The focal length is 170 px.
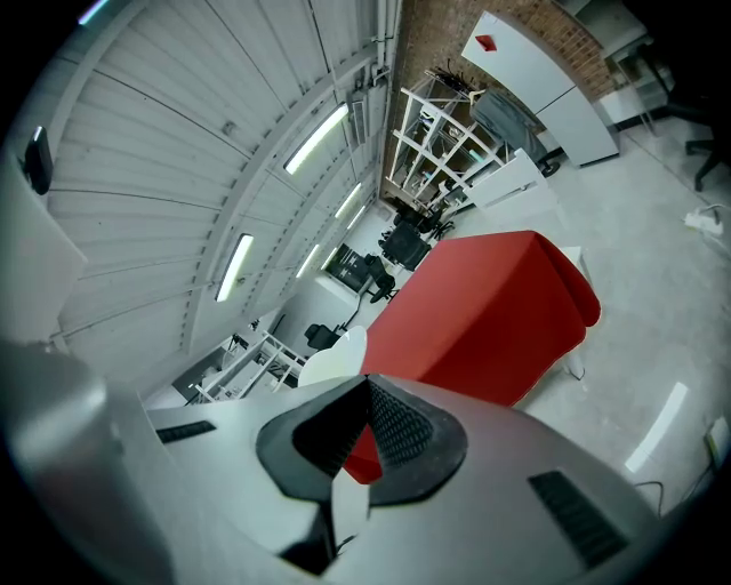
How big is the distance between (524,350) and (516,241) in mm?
305

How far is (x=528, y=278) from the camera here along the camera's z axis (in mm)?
343

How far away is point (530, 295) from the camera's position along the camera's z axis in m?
0.349

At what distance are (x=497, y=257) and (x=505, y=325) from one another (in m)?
0.203

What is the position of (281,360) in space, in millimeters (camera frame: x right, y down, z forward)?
(-1850, 1392, 3185)

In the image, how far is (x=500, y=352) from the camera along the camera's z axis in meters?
0.363

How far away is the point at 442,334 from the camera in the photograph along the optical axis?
1.291 ft

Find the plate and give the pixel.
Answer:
(337, 353)

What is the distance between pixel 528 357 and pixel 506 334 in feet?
0.421

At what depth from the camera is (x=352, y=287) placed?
6134 millimetres

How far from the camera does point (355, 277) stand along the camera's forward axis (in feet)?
19.687

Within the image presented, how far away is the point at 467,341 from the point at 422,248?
2424 mm

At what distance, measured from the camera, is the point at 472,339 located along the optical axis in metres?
0.345

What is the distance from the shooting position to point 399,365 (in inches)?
17.55

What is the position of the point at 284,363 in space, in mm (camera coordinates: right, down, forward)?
(-1783, 1466, 3195)
